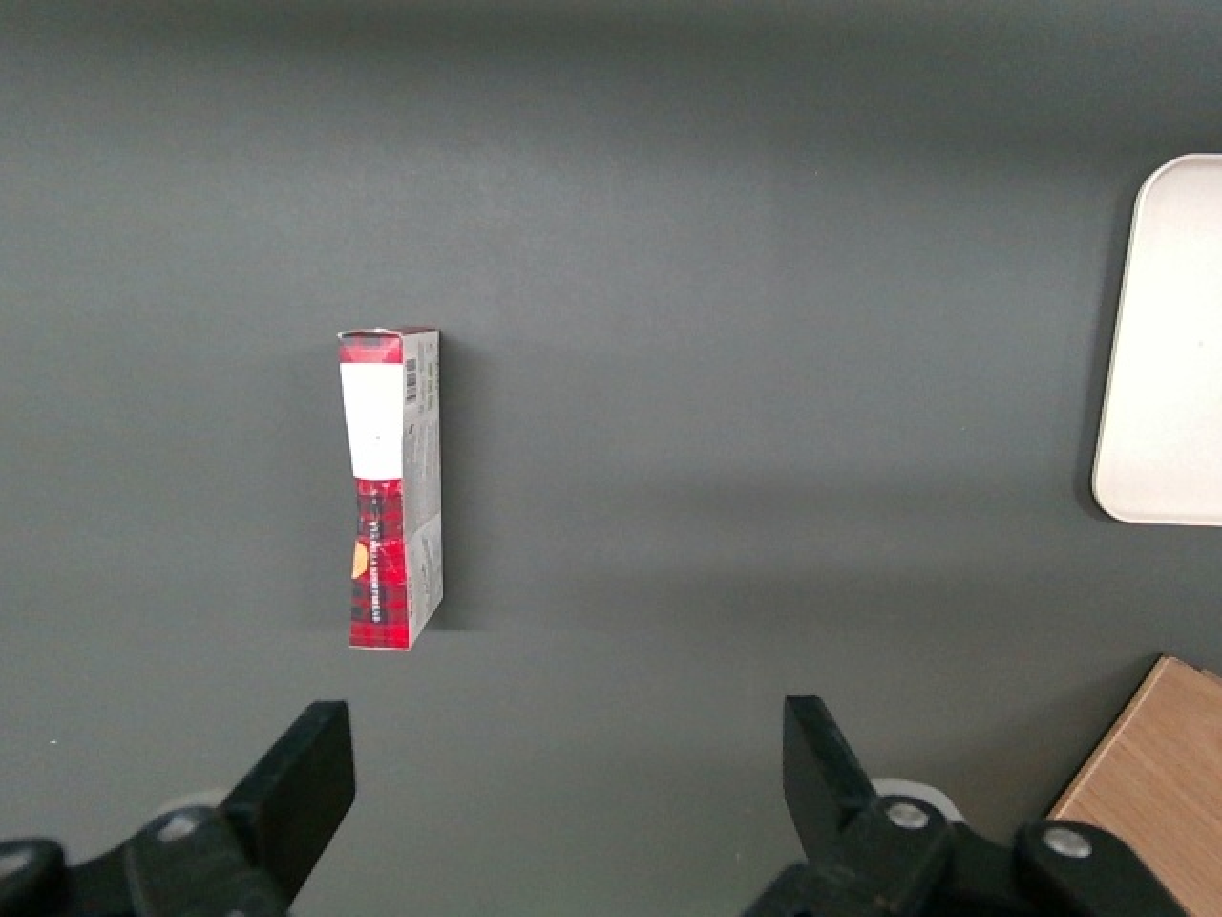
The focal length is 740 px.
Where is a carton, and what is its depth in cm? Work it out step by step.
Location: (390, 488)
Endpoints: (387, 329), (397, 650)
Size in pixels = √((397 - 387)² + (650 - 329)²) = 321 px
Real size ≈ 20.6 cm
Depth = focal length × real size / size in pixels = 740 × 20.6 / 321 = 47.5 cm
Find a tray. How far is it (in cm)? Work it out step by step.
Location: (1163, 342)
Endpoints: (1157, 169), (1157, 524)
Size in pixels = 524 - 169 = 355 px
Real size ≈ 25.4 cm
Depth = focal length × real size / size in pixels = 740 × 25.4 / 355 = 52.9 cm
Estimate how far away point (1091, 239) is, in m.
0.516
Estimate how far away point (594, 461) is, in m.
0.544
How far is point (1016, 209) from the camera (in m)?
0.512
